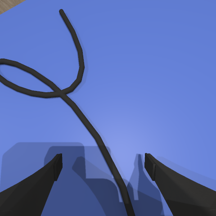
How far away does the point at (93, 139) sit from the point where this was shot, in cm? roughly 13.8 cm
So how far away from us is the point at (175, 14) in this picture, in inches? roughly 7.8 in
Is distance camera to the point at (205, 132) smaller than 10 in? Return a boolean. true
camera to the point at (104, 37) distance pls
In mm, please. roughly 178 mm
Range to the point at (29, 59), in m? roughly 0.161 m
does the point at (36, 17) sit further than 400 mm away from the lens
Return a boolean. false
